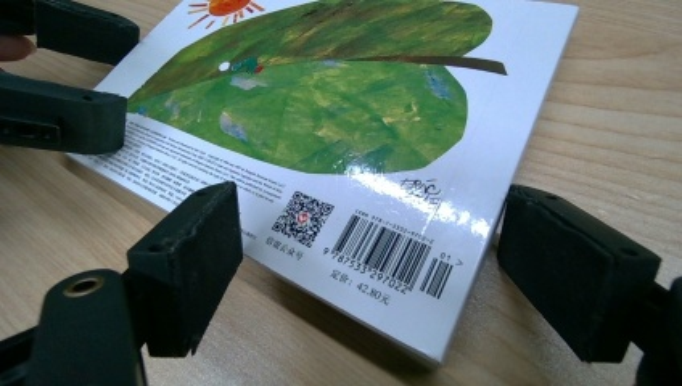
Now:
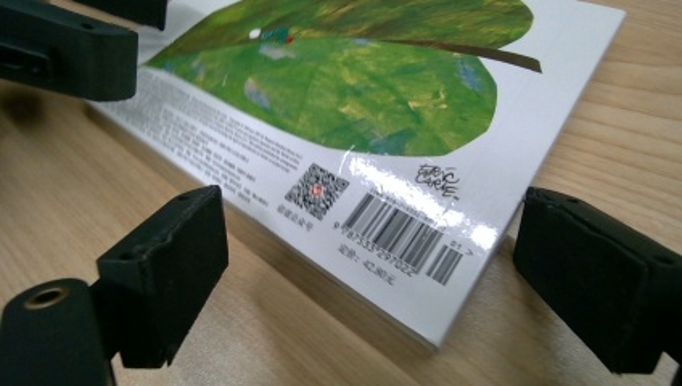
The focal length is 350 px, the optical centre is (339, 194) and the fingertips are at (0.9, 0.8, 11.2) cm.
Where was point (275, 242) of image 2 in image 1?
[267, 273]
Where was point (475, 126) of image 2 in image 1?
[449, 135]
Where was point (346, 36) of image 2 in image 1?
[314, 59]
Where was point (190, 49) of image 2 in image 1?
[162, 88]
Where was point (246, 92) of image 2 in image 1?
[222, 126]
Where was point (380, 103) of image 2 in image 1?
[355, 123]
